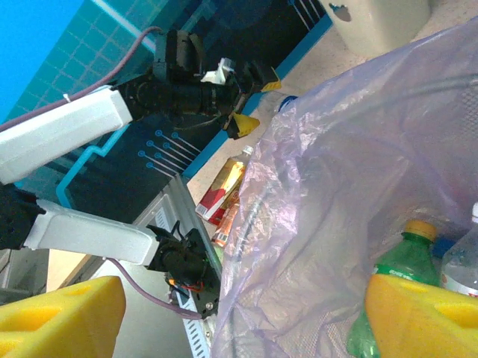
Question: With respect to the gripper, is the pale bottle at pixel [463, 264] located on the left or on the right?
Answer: The lateral correction needed for the pale bottle at pixel [463, 264] is to the right.

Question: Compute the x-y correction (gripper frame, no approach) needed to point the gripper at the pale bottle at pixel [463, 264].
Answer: To center the pale bottle at pixel [463, 264] on the tool axis, the gripper moves 20.7cm right and 11.7cm down.

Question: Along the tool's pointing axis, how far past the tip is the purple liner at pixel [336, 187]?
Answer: Looking down the gripper's axis, the fingertips are behind the purple liner at pixel [336, 187] by 14.5cm.

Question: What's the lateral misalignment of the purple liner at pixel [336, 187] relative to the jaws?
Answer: Compared with the fingertips, the purple liner at pixel [336, 187] sits off to the side by 7.7cm right.

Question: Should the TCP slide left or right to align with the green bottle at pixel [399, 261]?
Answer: From the hand's current position, the green bottle at pixel [399, 261] is to the right.

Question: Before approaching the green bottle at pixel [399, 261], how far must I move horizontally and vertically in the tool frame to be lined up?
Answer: The alignment correction needed for the green bottle at pixel [399, 261] in the tool frame is 16.6cm right and 13.8cm down.

